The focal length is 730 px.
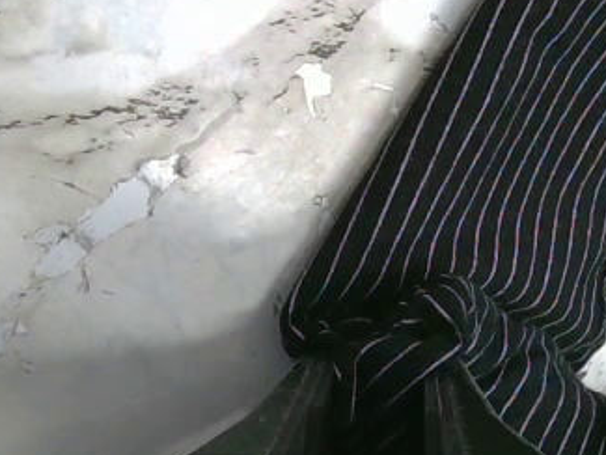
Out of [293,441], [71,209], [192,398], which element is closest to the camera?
[293,441]

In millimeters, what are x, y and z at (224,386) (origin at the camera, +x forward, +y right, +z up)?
(149, -15, -32)

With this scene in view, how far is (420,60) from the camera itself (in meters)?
0.148

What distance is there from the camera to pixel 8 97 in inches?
4.49

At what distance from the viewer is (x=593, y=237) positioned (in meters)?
0.171

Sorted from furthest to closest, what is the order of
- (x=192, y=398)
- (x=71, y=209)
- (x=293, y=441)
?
(x=192, y=398)
(x=71, y=209)
(x=293, y=441)

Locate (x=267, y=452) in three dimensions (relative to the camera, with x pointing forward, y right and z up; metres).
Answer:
(0.092, -0.004, -0.028)

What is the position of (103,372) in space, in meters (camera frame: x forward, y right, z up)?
(0.134, -0.035, -0.026)

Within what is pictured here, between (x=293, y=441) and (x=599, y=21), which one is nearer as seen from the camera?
(x=293, y=441)

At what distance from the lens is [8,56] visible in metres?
0.112

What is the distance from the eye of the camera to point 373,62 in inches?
5.62

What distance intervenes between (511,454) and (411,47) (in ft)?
0.286

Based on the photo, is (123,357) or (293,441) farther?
(123,357)

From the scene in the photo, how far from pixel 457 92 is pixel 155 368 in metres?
0.080

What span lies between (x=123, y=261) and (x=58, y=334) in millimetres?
16

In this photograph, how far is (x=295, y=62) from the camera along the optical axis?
13.5 centimetres

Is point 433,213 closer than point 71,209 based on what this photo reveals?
No

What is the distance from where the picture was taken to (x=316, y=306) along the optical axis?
14.8 cm

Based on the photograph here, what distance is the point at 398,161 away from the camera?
5.80 inches

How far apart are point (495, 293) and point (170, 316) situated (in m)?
0.069

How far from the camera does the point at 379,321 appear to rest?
0.471 ft

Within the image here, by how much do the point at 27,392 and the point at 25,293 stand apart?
1.8 cm
